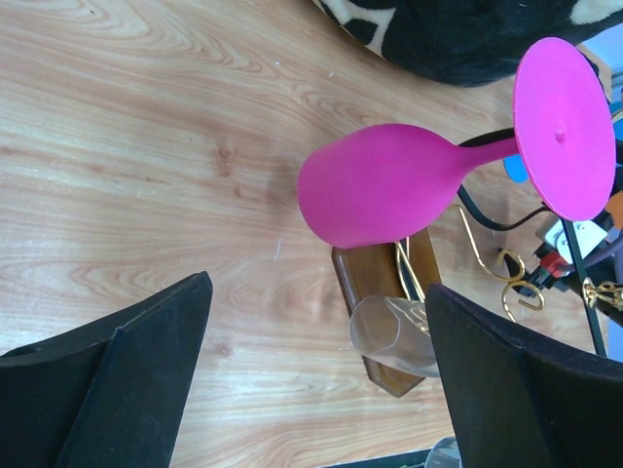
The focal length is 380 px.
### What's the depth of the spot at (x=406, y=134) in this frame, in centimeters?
21.7 cm

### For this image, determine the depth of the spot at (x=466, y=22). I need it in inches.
12.4 in

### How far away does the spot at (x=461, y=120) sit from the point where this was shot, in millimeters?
525 mm

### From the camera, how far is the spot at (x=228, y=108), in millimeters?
349 mm

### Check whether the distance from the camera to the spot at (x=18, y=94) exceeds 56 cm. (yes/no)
No

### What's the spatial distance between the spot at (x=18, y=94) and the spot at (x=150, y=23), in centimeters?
11.7 cm

